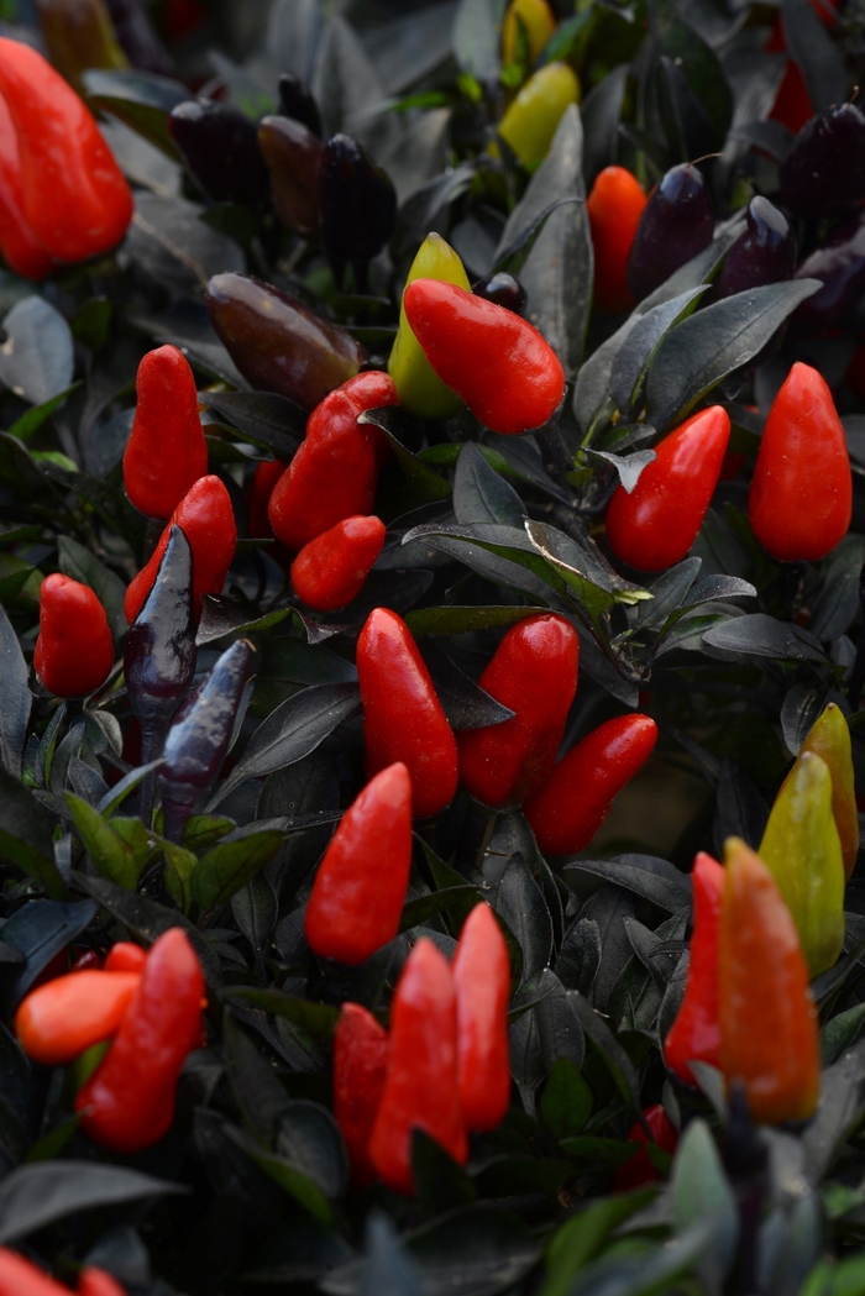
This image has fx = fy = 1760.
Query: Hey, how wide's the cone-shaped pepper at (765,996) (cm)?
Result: Approximately 1.3cm.
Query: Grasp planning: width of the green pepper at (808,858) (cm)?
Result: Approximately 1.2cm.
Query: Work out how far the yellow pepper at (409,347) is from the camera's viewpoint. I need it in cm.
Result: Approximately 32.6cm.
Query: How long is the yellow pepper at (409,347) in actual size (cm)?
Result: Approximately 3.4cm.
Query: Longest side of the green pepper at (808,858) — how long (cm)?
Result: Approximately 3.5cm.
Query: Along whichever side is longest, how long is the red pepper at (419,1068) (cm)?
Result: Approximately 3.5cm.
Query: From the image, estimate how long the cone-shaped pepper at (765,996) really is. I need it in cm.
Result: Approximately 4.1cm.
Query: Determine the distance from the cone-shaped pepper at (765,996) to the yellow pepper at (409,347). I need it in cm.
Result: Approximately 14.1cm.
